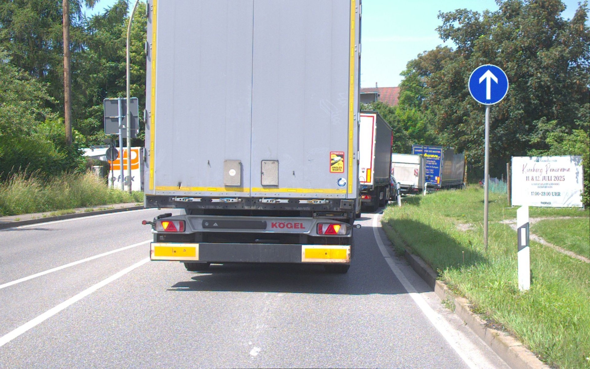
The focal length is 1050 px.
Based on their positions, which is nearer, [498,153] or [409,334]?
[409,334]

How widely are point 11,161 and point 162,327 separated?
22440 millimetres

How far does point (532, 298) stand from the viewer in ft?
34.6

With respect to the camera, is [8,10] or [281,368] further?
[8,10]

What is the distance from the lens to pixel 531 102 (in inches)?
1592

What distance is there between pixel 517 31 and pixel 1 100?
2044 cm

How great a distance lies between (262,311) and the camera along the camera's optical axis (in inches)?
432

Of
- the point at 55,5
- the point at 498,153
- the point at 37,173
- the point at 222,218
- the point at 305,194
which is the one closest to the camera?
the point at 305,194

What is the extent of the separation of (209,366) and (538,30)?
113 feet

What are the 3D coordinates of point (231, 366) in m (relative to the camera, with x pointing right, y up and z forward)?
(-0.47, -1.40, 8.02)

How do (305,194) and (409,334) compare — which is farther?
(305,194)

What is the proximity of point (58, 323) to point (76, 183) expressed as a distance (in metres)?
24.2

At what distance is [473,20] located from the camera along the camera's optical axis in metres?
50.5

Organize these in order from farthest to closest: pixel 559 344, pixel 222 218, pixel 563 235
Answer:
pixel 563 235
pixel 222 218
pixel 559 344

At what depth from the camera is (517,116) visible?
134 ft

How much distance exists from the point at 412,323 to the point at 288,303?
6.38 feet

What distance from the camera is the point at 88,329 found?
9.81 metres

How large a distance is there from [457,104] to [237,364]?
137 feet

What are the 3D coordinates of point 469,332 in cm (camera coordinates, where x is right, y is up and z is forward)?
(166, -142, 992)

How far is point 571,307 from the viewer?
9.65 metres

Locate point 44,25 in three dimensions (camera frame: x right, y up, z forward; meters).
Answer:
(-11.50, 7.13, 48.71)

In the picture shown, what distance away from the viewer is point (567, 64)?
39.8 meters

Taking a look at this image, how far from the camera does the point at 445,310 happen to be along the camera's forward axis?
11.4 meters
